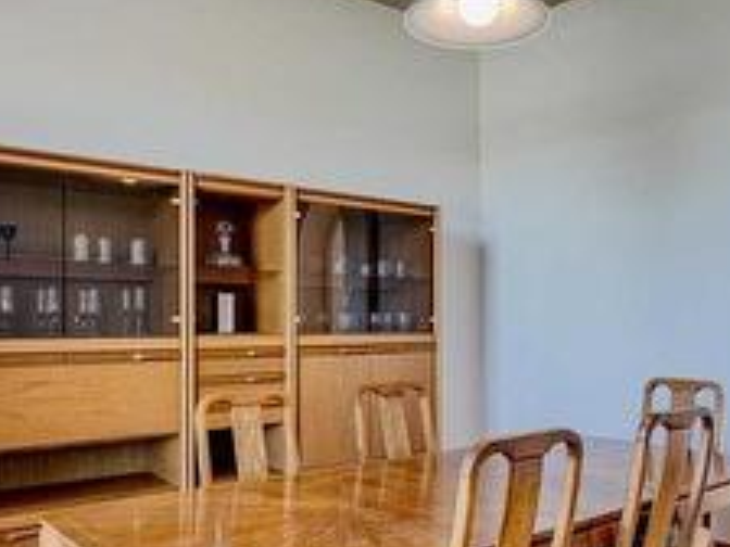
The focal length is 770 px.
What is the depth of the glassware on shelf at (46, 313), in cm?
314.6
